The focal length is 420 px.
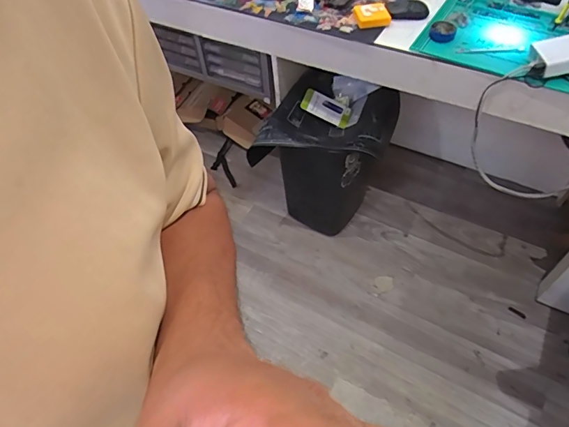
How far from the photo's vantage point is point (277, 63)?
1163mm

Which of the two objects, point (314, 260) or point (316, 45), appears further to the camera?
point (314, 260)

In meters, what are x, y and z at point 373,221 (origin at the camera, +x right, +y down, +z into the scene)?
(0.337, 0.030, 1.593)

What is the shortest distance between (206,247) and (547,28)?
36.87 inches

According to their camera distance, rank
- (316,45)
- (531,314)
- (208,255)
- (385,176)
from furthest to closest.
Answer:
(385,176), (531,314), (316,45), (208,255)

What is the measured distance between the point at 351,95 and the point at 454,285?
0.731m

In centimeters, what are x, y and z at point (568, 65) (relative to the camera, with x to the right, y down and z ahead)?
(55.7, -29.1, 82.5)

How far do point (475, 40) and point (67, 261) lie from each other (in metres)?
0.984

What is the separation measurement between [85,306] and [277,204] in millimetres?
1497

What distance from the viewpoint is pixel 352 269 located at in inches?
59.77

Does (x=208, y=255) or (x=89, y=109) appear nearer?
(x=89, y=109)

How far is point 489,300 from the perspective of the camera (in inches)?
54.98

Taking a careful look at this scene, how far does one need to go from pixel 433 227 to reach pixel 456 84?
750 mm

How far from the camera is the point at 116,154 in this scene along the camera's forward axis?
0.694ft

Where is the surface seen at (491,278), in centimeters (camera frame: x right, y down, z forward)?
(70.7, 22.3, 143.9)

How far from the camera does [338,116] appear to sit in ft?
4.229

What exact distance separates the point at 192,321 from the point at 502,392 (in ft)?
4.291

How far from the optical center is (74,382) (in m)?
0.181

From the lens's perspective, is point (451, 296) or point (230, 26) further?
point (451, 296)

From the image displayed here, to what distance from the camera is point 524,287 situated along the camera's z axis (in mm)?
1404

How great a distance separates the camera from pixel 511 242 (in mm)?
1504

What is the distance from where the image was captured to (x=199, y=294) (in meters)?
0.260

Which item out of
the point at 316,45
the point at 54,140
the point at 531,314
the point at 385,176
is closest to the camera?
the point at 54,140
